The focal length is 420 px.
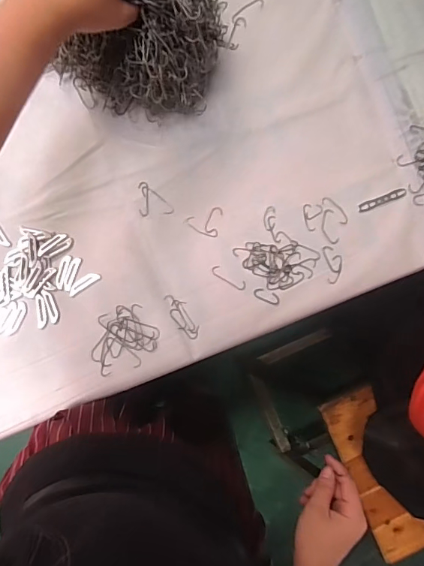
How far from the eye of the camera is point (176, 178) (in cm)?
51.3

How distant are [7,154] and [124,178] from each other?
0.455ft

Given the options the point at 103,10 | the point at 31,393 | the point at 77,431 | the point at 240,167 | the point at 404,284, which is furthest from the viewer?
the point at 404,284

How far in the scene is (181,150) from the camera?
0.516 metres

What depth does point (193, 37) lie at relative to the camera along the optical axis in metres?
0.426

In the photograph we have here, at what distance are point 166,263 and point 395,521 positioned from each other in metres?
0.586

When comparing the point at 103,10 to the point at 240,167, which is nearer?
the point at 103,10

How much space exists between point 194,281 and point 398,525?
55.9 centimetres

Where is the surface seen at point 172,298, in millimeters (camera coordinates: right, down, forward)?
(-48, 19, 499)

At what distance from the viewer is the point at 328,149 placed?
550 millimetres

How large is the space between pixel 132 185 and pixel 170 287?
132 millimetres

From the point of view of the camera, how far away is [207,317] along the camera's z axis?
1.655ft

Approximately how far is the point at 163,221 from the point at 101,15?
21.9cm

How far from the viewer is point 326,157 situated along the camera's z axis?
21.61 inches

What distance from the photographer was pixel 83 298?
0.482m

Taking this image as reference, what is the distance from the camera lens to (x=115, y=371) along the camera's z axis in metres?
0.479

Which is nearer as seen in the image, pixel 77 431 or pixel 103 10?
pixel 103 10

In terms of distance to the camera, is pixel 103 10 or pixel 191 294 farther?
pixel 191 294

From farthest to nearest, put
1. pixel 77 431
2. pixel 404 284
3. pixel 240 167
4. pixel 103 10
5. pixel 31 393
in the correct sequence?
pixel 404 284
pixel 240 167
pixel 31 393
pixel 77 431
pixel 103 10

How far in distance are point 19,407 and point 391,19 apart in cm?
67.4

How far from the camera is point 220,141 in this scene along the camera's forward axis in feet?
1.730

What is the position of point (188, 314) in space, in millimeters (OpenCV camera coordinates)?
(-30, 37, 501)

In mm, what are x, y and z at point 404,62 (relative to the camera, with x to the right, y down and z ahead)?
(246, -286, 581)
